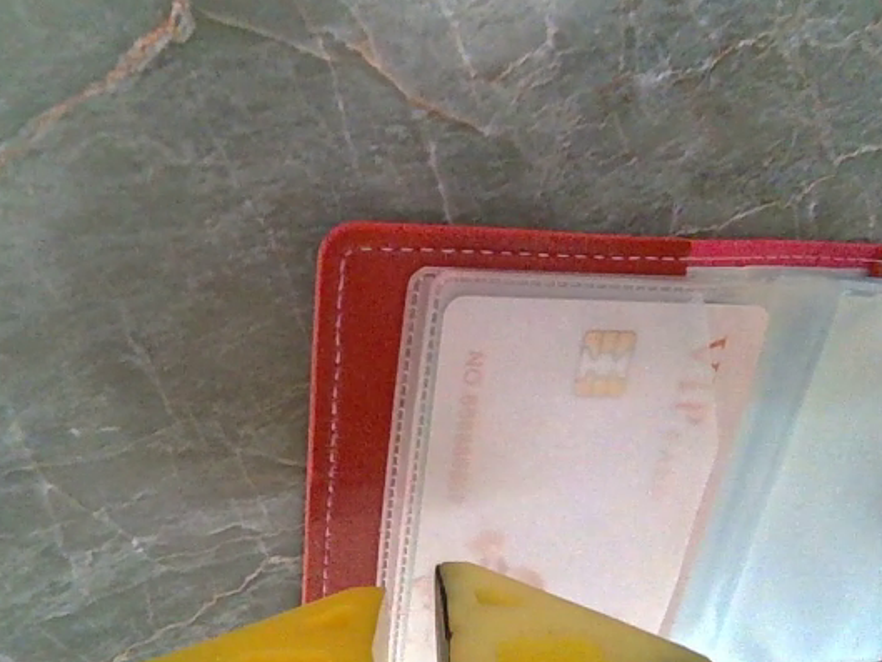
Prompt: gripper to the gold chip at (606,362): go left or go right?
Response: Right

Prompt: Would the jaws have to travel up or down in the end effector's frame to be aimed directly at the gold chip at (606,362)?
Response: Up

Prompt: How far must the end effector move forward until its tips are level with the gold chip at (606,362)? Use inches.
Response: 1.1 in

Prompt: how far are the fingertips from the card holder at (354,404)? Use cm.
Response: 3.1 cm

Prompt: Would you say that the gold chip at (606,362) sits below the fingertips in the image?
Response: No

